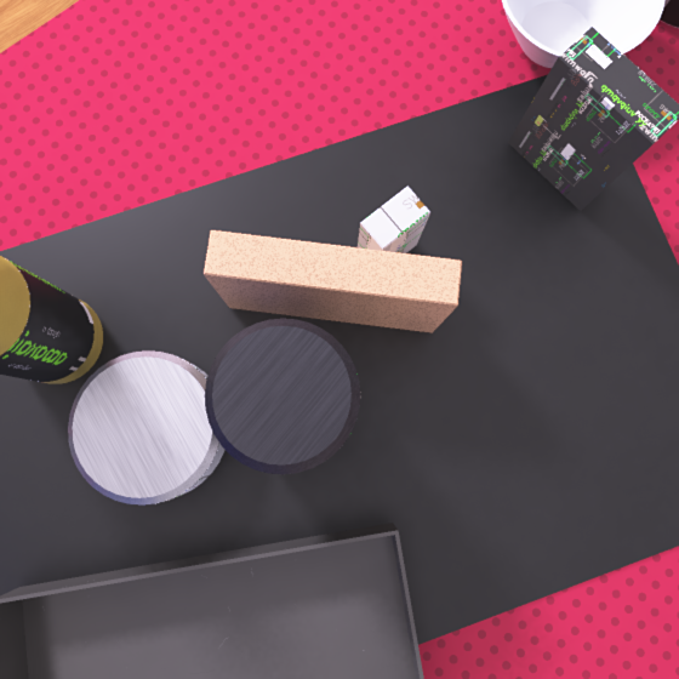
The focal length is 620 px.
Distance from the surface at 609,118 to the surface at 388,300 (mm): 148
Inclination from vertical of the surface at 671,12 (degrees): 0
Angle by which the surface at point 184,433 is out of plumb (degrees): 90
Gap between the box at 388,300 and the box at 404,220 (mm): 8
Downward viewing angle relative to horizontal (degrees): 81
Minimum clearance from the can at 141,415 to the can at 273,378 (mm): 9
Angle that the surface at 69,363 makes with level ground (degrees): 90
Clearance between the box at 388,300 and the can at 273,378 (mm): 24
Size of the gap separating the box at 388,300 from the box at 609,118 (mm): 107
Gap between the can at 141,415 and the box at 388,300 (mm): 41
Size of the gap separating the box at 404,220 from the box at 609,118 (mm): 92
